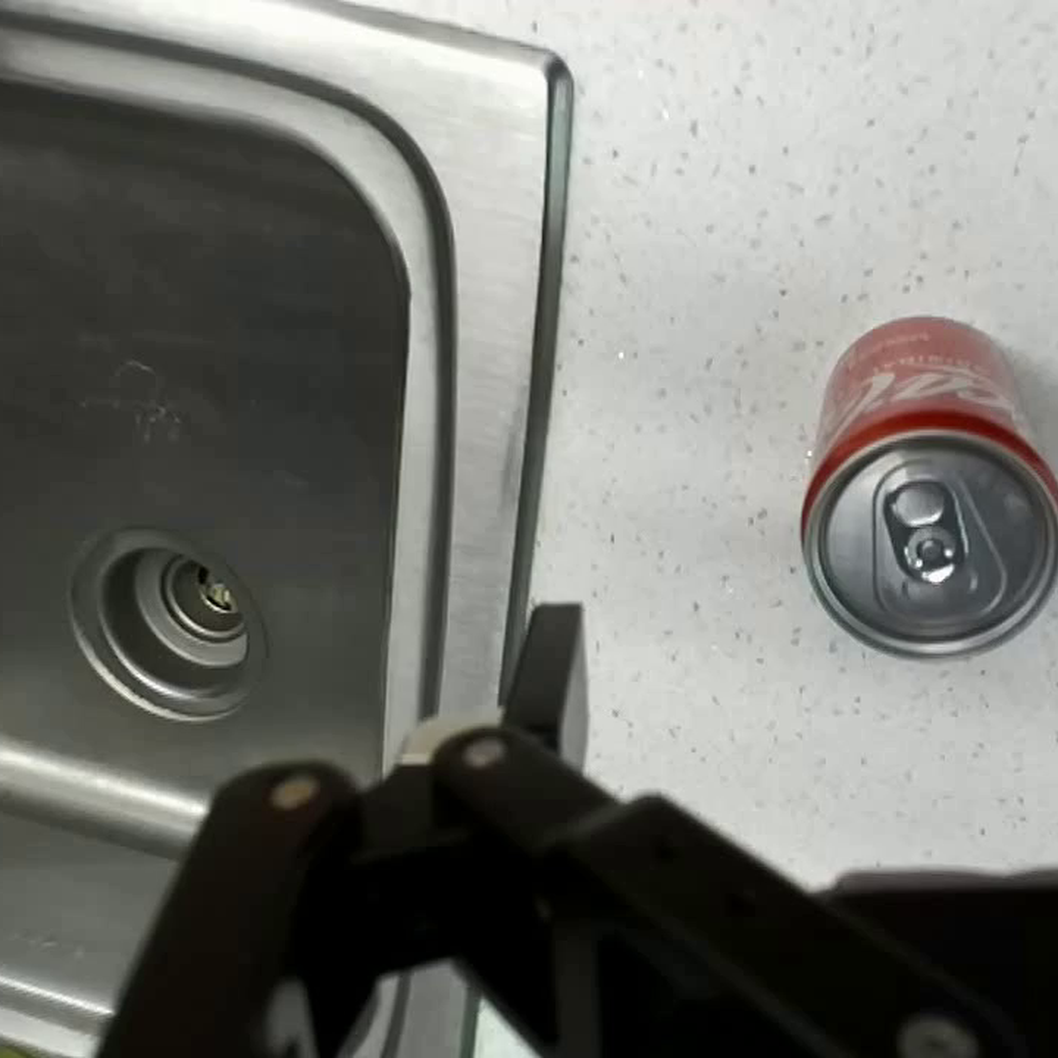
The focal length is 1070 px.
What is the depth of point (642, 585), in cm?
36.4
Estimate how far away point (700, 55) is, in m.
0.294
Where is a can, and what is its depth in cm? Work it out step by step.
Position in the image: (932, 523)
Opposite edges: (808, 487), (1057, 487)
Size in pixels = 1057 − 808 = 249 px
Physical size ≈ 5.0 cm
Depth = focal length × physical size ÷ size in pixels = 1070 × 5.0 ÷ 249 = 21.5 cm
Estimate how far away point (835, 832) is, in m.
0.389
